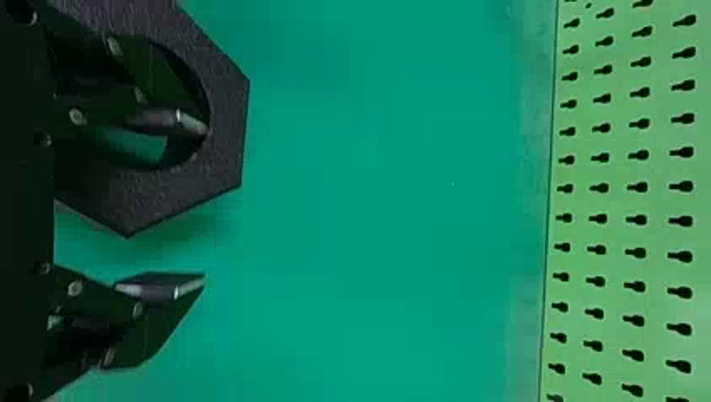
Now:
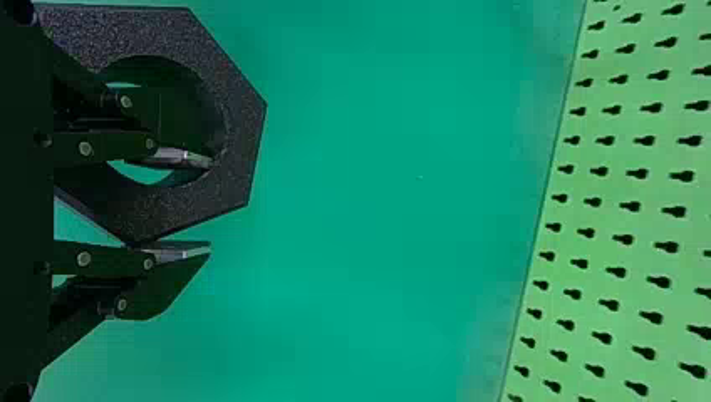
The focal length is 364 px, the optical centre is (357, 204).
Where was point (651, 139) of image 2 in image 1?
[646, 122]
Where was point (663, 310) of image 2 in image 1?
[690, 284]
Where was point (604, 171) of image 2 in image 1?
[605, 157]
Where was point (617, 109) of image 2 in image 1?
[608, 98]
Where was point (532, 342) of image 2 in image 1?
[563, 337]
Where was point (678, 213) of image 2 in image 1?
[685, 188]
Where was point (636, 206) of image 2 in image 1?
[643, 187]
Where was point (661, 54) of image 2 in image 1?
[639, 43]
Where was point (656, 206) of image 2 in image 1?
[663, 184]
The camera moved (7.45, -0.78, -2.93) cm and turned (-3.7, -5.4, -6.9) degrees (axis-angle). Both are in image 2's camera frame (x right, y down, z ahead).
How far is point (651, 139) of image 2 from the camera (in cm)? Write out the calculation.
Match in image 1: (646, 122)
Lens distortion: small
Corrected for the turn = (646, 122) rotated by (3.7, 5.4, 6.9) degrees = (722, 130)
Parallax in x = 722 - 651 = 71 px
Pixels from centre = 722 - 357 = 365 px
Depth = (focal length * move right - pixels from centre * move ahead) / parallax = (364 * 7.45 - 365 * (-2.93)) / 71 = (2711.8 - (-1069.45)) / 71 = 3781.25 / 71 = 53.3 cm
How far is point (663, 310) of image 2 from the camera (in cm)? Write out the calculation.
Match in image 1: (690, 284)
Lens distortion: small
Corrected for the turn = (690, 284) rotated by (3.7, 5.4, 6.9) degrees = (740, 311)
Parallax in x = 740 - 663 = 77 px
Pixels from centre = 740 - 357 = 383 px
Depth = (focal length * move right - pixels from centre * move ahead) / parallax = (364 * 7.45 - 383 * (-2.93)) / 77 = (2711.8 - (-1122.19)) / 77 = 3833.99 / 77 = 49.8 cm
